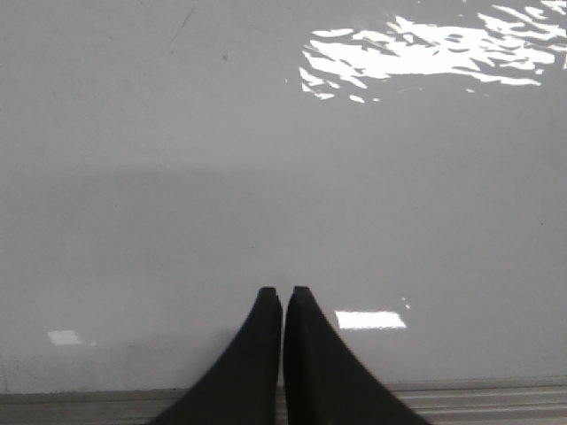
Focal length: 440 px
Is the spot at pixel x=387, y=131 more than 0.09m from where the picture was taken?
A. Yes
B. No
A. Yes
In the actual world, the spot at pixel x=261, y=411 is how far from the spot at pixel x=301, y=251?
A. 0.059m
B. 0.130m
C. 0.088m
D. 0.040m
C. 0.088m
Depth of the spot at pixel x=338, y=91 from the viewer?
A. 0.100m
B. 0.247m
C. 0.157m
C. 0.157m
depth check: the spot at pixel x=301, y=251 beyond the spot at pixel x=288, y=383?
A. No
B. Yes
B. Yes
